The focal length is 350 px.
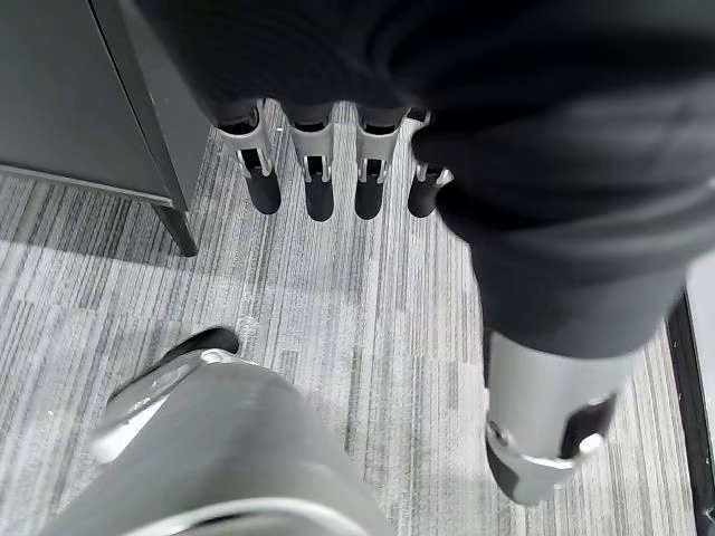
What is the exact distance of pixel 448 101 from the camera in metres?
0.061

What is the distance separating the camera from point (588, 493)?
71.1 cm

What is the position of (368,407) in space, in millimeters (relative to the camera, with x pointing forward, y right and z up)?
(639, 5, -217)

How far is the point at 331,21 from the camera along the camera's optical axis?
6.2 centimetres

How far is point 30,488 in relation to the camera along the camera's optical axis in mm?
483

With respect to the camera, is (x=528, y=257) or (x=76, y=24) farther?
(x=76, y=24)

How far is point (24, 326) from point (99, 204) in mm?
226

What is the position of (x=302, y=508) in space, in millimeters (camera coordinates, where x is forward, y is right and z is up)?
(139, -25, -87)

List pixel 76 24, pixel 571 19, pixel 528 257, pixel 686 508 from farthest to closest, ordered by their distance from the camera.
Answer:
1. pixel 686 508
2. pixel 76 24
3. pixel 528 257
4. pixel 571 19

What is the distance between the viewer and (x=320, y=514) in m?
0.139

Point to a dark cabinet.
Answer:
(67, 101)

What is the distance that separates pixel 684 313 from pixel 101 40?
1.187 m

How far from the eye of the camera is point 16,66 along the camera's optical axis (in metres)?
0.234

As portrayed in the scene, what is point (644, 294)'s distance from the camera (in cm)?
7.4

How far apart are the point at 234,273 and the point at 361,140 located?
53.8 cm

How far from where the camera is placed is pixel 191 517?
0.407 ft

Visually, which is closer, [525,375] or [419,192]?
[525,375]

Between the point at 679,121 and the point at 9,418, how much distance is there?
747 millimetres
